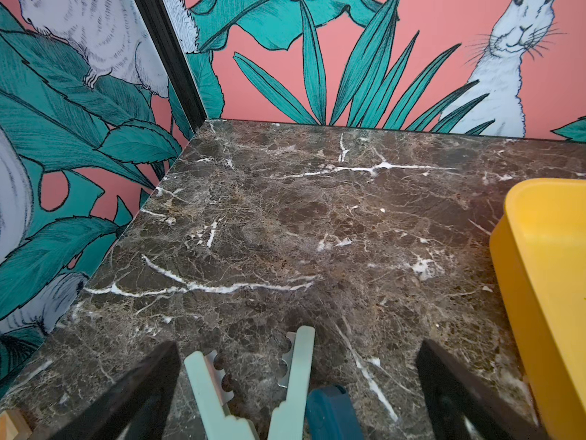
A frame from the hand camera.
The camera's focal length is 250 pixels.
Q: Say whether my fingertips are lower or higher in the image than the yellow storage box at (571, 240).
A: lower
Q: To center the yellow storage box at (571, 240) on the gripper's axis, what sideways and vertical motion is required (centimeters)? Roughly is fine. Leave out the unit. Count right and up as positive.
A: [31, -6]
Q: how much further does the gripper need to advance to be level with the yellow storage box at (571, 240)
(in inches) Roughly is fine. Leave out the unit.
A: 7
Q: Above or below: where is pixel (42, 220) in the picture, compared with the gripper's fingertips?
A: above
